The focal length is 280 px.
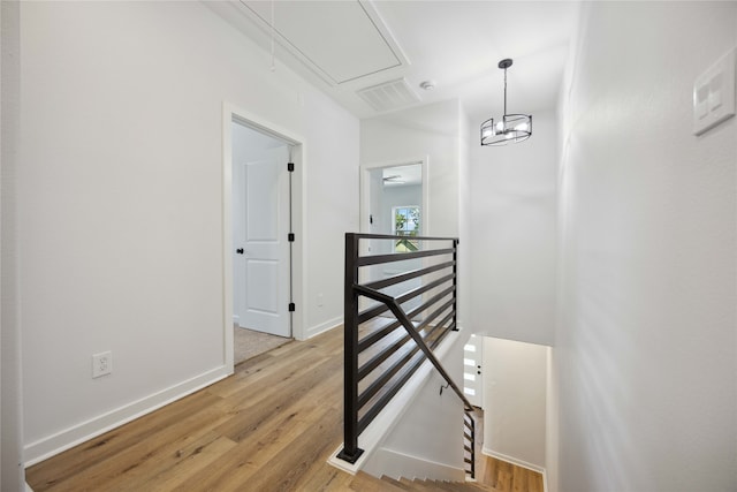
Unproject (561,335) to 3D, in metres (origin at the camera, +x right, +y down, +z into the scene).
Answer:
(1.94, 0.90, 2.86)

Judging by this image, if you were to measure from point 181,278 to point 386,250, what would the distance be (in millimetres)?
4972

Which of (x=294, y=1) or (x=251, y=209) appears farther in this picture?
(x=251, y=209)

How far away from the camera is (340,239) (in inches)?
136

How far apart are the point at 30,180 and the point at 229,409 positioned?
1513mm

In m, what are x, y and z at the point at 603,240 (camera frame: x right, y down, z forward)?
(1.07, -0.03, 1.29)

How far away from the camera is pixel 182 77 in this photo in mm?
1866

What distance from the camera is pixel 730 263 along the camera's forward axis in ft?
1.68

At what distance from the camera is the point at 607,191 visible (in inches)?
48.9

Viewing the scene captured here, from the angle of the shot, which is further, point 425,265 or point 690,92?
point 425,265

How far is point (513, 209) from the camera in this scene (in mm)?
3863

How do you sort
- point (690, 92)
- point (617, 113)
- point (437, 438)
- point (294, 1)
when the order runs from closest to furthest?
1. point (690, 92)
2. point (617, 113)
3. point (294, 1)
4. point (437, 438)

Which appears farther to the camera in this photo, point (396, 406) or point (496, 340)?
point (496, 340)

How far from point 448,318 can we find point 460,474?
1532mm

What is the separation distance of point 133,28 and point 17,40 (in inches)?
43.0

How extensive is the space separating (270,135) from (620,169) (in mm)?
2525

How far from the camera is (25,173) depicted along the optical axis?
50.1 inches

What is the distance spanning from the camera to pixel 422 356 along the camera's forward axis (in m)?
2.23

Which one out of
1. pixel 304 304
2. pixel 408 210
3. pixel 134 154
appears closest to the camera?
pixel 134 154

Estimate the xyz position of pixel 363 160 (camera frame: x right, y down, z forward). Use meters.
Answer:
(-0.07, -1.15, 3.83)

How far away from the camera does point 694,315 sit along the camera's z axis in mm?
602

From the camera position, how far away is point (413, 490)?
4.70 ft

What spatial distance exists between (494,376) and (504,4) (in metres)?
5.24
